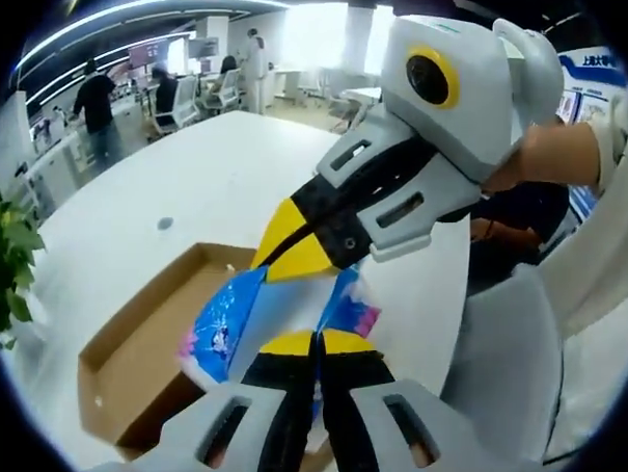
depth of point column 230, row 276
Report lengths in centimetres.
28.1 cm or so.
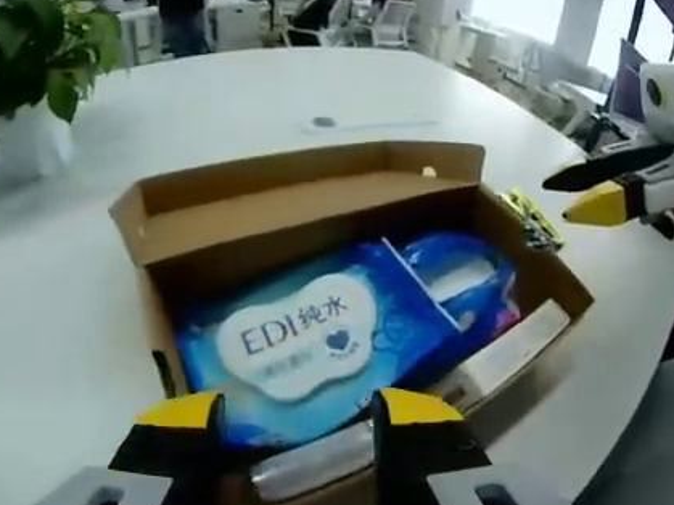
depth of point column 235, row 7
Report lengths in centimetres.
228.9 cm or so.
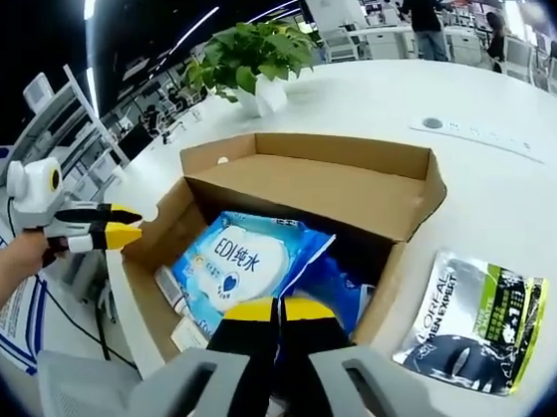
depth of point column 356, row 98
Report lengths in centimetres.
44.8 cm or so.
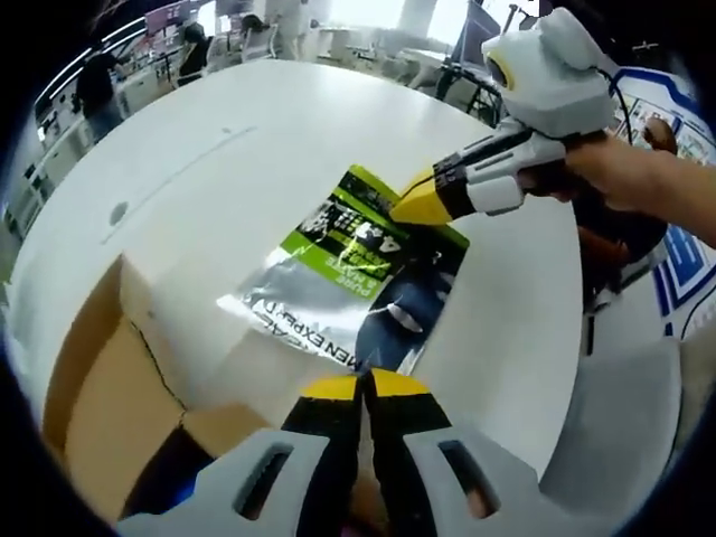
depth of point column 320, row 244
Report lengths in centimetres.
16.9 cm or so.
